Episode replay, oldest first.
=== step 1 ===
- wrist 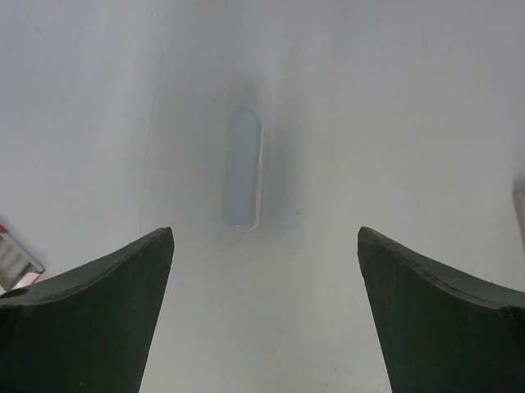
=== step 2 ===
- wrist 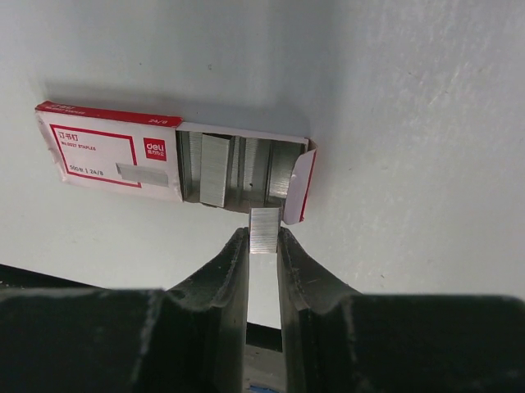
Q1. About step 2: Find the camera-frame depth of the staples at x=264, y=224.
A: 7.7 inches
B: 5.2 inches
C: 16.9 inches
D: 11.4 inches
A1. B

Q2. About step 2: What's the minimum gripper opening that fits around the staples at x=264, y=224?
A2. 0.5 inches

